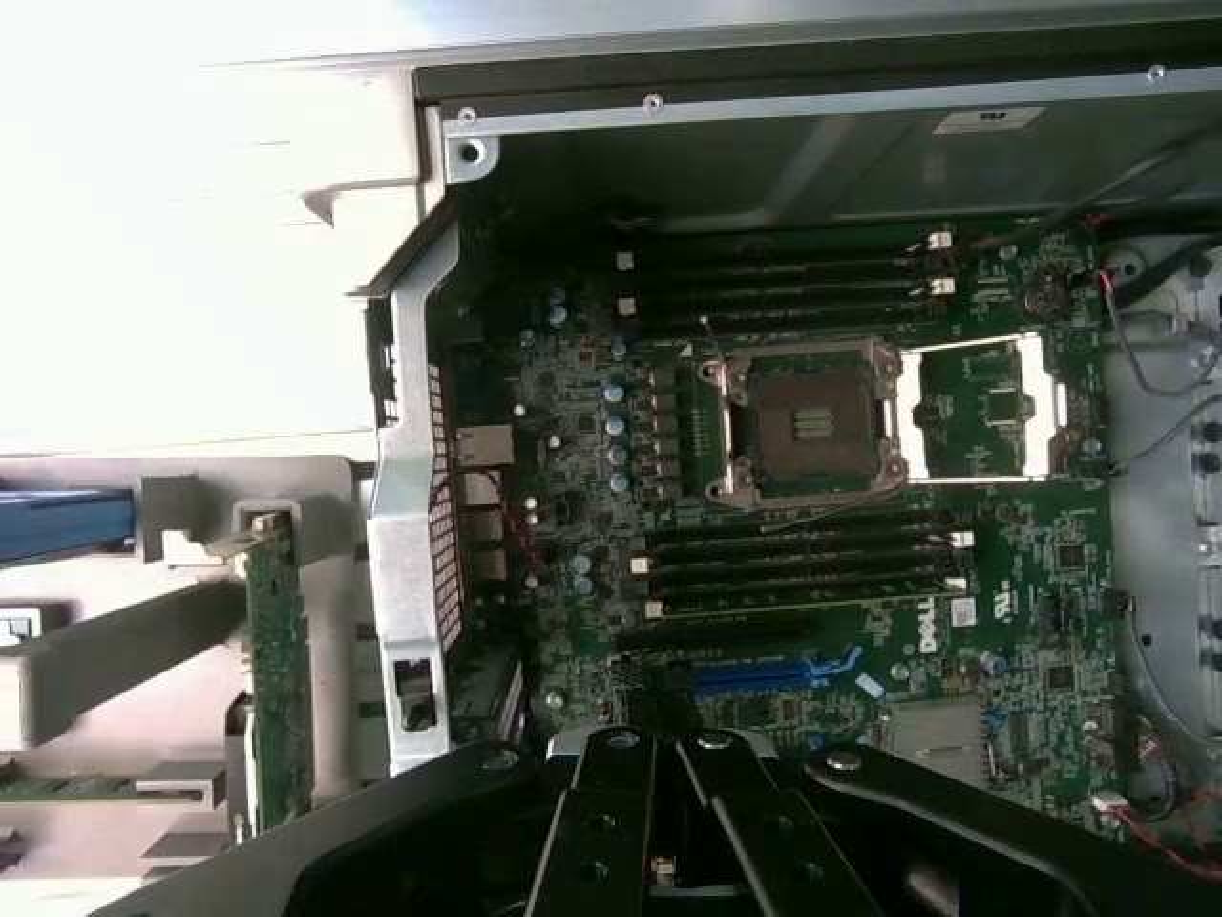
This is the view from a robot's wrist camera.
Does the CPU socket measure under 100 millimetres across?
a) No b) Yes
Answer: b
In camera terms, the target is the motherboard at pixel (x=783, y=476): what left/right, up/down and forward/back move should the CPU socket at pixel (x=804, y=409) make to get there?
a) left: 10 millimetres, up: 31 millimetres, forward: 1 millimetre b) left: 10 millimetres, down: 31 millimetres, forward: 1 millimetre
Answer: b
